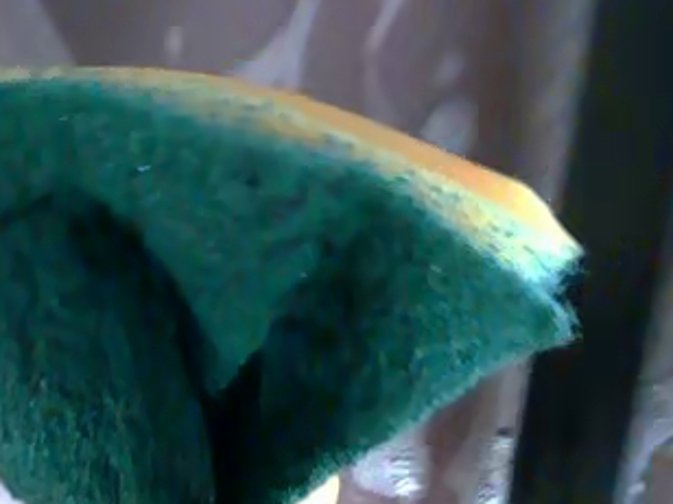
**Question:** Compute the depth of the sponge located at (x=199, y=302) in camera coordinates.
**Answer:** 0.081 metres

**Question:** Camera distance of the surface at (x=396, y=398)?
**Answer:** 0.080 metres

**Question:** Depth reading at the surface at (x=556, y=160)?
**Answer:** 0.159 metres

